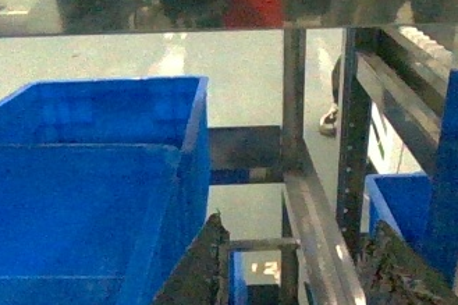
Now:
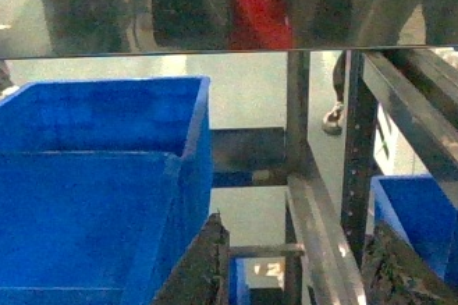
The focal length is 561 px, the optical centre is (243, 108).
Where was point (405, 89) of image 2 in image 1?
[398, 87]
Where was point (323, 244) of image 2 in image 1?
[319, 240]
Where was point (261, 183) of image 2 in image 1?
[257, 180]
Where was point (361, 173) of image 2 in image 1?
[355, 171]
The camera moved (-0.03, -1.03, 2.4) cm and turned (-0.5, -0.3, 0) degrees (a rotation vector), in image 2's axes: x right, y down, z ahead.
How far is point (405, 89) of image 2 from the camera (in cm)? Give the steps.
Same point in image 1: (398, 87)
Lens distortion: small
Corrected for the turn = (398, 87) rotated by (0.5, 0.3, 0) degrees = (401, 82)
Shift in y = 82 − 89 = -7 px, too small to triangulate
Depth ≈ 70.3 cm
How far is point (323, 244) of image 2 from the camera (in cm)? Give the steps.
Same point in image 1: (319, 240)
Lens distortion: small
Corrected for the turn = (319, 240) rotated by (0.5, 0.3, 0) degrees = (322, 235)
Shift in y = 235 − 244 = -9 px, too small to triangulate
Depth ≈ 72.7 cm
